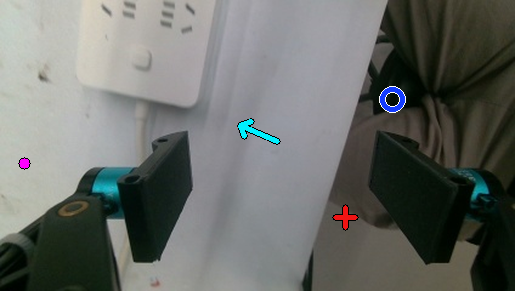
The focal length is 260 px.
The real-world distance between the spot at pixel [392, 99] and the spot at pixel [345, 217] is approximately 66 centimeters.
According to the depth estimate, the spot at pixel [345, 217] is 103 centimeters from the camera.
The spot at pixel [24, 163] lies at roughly 22 centimeters from the camera.
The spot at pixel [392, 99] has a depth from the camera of 48 centimeters.
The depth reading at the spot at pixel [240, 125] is 23 centimeters.
